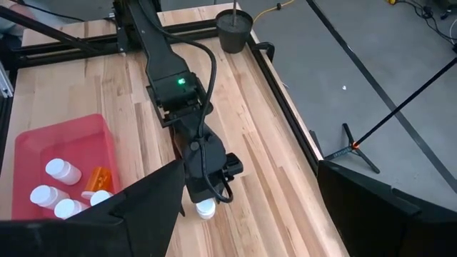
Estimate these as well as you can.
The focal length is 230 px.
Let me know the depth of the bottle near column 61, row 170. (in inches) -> 19.2 inches.
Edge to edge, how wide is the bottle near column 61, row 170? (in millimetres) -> I'd say 43 millimetres.
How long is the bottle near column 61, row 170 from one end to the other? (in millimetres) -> Around 73 millimetres long.
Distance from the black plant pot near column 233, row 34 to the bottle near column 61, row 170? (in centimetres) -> Somewhere around 57.3 centimetres.
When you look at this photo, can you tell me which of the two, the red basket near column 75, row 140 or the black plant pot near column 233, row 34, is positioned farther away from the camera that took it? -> That's the black plant pot.
